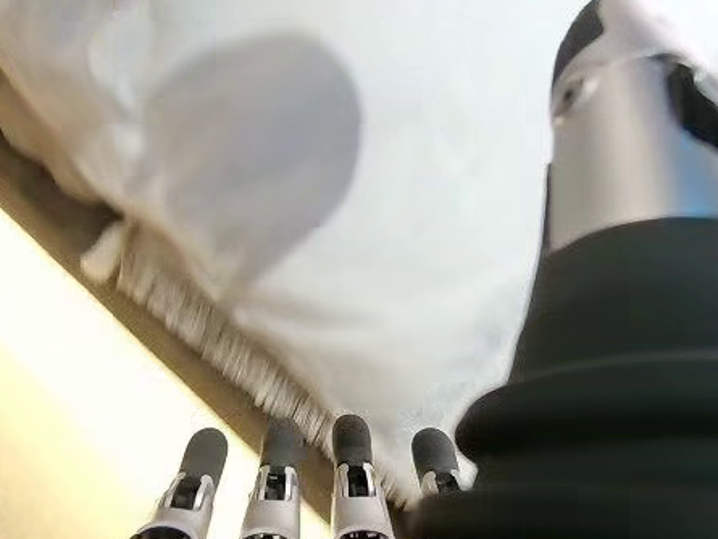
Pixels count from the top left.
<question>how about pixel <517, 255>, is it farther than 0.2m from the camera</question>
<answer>Yes.</answer>
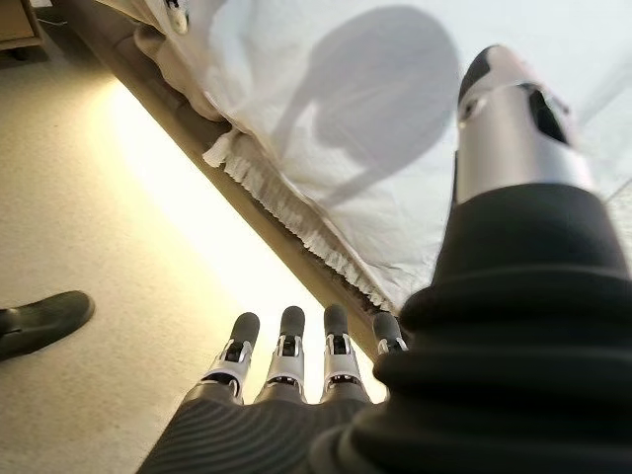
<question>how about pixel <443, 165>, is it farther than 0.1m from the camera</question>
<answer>Yes.</answer>
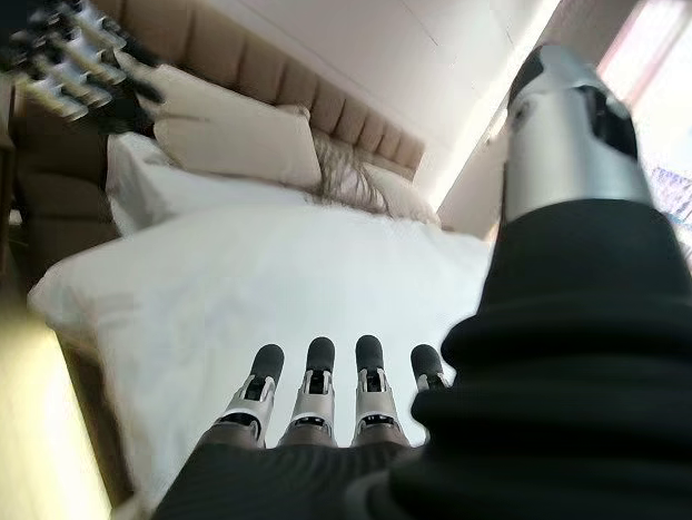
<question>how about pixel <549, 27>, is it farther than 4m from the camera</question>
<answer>No.</answer>
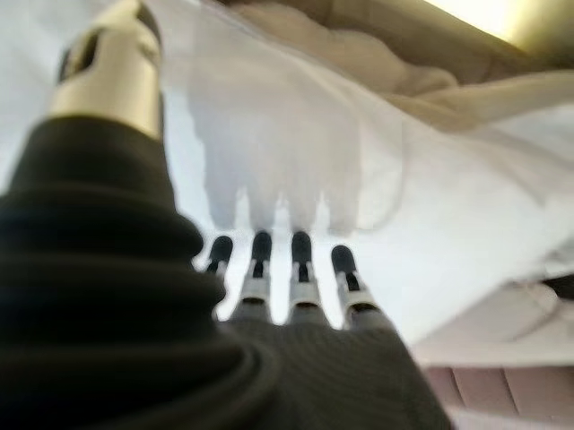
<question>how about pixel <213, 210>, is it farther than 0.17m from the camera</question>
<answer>No.</answer>
